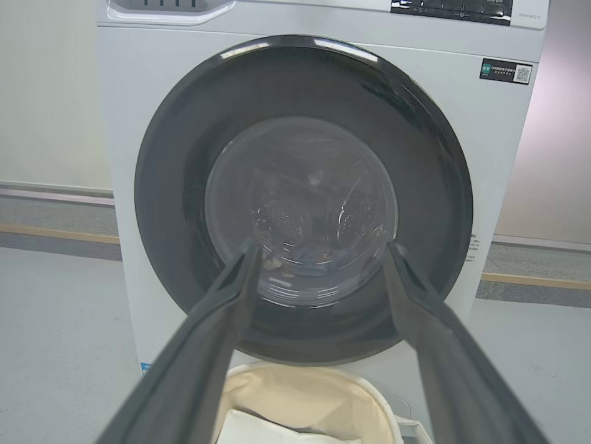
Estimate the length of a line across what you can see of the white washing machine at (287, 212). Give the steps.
Actual size ≈ 58.3 cm
Opposite edges: (117, 212), (499, 212)
Size in pixels = 499 - 117 = 382 px
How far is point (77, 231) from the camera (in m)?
1.305
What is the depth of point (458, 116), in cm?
40.4
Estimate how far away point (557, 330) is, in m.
1.002
